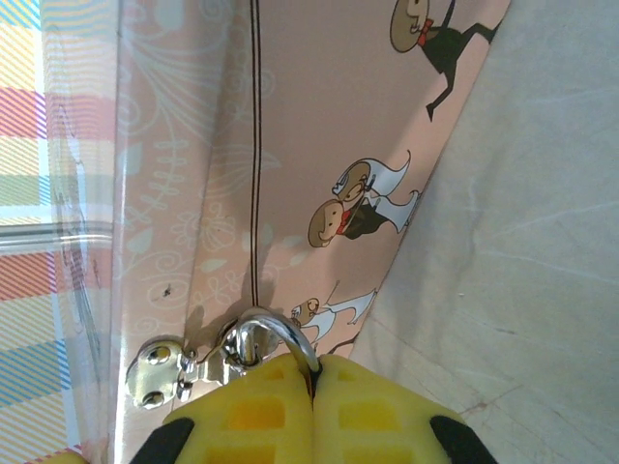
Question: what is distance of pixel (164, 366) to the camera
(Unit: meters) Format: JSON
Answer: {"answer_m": 0.083}

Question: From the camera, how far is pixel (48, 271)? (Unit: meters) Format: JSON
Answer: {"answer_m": 0.707}

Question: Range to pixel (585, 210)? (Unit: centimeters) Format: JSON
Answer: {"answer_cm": 8.3}

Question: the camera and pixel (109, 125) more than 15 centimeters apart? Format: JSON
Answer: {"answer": false}

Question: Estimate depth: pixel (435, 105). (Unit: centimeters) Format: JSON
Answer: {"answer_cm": 9.5}

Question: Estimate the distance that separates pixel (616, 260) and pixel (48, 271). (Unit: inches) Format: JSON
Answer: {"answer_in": 32.9}

